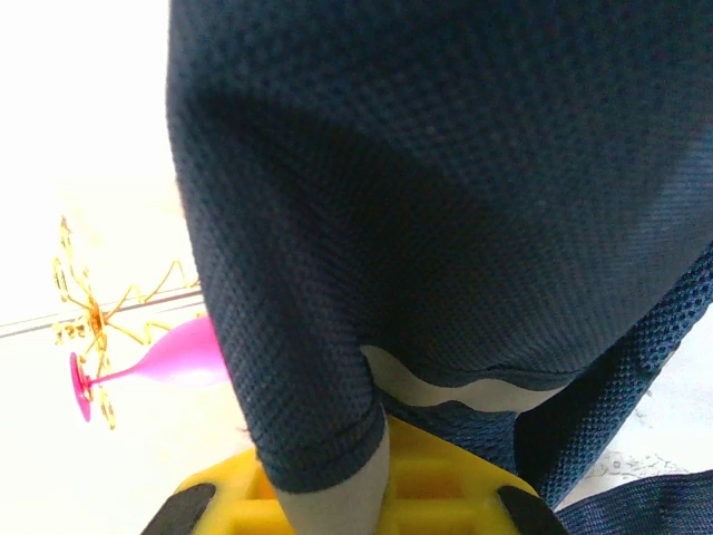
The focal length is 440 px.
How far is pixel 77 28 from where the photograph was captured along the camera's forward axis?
1.186ft

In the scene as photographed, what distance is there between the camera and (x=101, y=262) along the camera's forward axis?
618 millimetres

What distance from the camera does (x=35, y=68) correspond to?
1.220 feet

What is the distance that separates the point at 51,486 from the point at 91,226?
1.165 feet

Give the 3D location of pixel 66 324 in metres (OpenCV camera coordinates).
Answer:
(-0.352, 0.065, 0.527)

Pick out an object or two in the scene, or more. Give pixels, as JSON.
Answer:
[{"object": "navy backpack", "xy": [469, 224]}]

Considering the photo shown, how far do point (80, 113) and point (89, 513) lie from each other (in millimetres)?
510

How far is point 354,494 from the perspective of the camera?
61 mm

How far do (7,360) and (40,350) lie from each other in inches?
1.73

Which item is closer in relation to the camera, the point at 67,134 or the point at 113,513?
the point at 67,134

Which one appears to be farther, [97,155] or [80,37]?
[97,155]

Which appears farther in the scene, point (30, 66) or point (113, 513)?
point (113, 513)

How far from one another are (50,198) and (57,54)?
18.1 centimetres

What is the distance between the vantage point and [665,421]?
0.729ft

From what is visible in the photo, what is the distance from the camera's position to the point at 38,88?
1.268 ft

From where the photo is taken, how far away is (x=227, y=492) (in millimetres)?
66

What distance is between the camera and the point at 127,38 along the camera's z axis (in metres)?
0.385

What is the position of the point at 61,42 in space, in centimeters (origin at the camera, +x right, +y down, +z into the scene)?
(-24.7, -19.2, 36.5)
